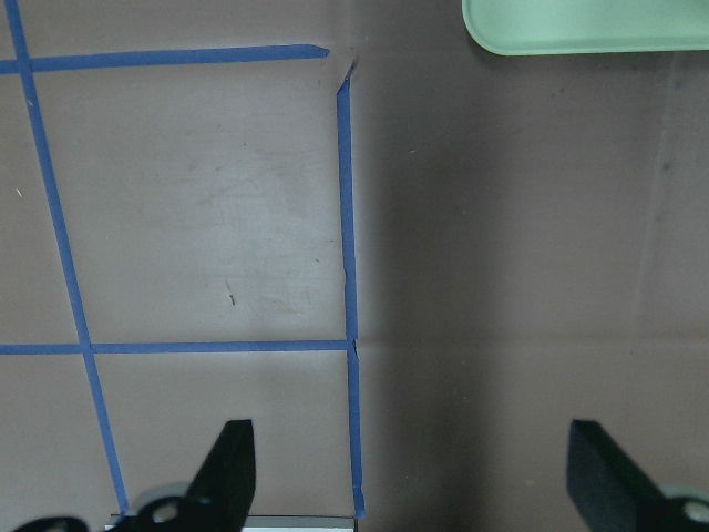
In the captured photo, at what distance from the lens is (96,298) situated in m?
0.441

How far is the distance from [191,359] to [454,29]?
13.53 inches

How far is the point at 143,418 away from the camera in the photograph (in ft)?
1.568

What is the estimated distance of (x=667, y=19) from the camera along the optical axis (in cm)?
35.3

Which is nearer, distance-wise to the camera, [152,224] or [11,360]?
[152,224]

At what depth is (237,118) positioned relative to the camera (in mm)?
389

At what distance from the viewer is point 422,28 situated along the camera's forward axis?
1.196ft

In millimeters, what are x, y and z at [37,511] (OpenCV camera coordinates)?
(-326, 248, 520)

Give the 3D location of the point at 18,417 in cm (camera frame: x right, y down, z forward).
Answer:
(-32.0, 14.1, 48.3)

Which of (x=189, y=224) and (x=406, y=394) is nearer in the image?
(x=189, y=224)

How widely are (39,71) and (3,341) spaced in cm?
23.9

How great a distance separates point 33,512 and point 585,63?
65.0cm

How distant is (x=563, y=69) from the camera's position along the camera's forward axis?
0.369m

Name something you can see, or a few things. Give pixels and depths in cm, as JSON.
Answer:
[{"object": "tray", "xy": [576, 29], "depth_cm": 35.7}]

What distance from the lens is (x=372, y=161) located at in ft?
1.297

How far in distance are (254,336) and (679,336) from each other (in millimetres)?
360

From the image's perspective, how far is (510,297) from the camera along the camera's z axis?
426mm

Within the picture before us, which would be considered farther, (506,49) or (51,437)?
(51,437)
